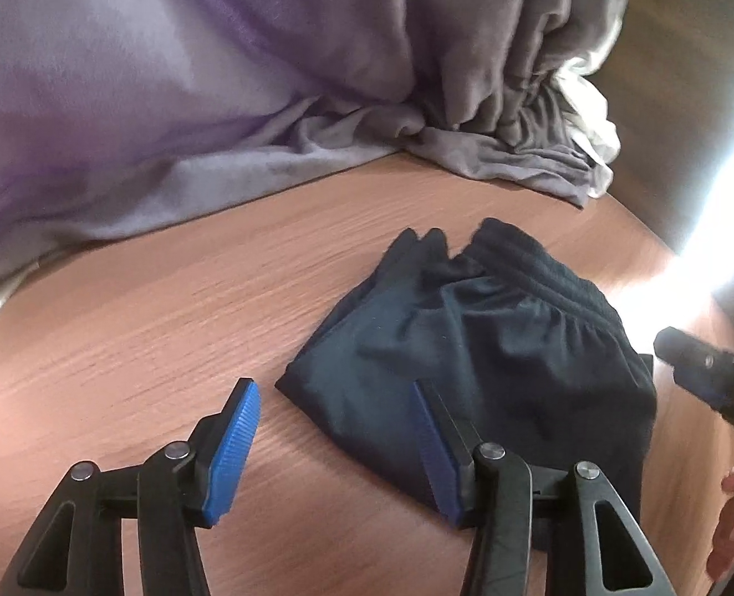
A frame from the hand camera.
Point to the wooden table, then give the depth in cm.
(144, 322), 17.7 cm

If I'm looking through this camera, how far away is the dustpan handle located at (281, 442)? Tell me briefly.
No dustpan handle in view, so I can't say.

I'd like to know which is nearer the camera: the point at (288, 446) or the point at (360, 535). Tell me briefly.
I'd say the point at (360, 535).

Locate the large grey-purple curtain with one point.
(144, 62)

Compute the norm of the vector from the point at (551, 123) to the point at (569, 243). Tell me briefly.
Straight line: 17.1 cm.

Find the dark navy pants and give the pixel.
(482, 344)

